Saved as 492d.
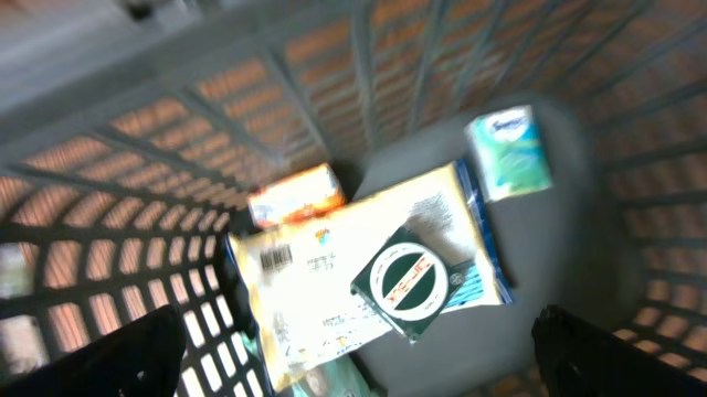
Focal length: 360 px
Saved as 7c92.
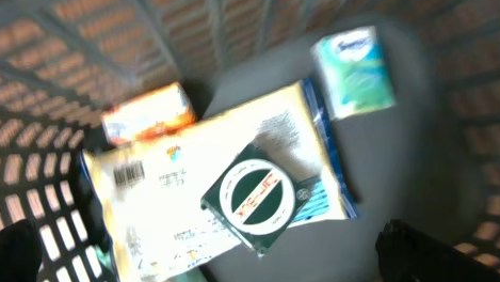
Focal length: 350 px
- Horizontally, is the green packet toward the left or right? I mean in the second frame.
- right
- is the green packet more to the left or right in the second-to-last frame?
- right
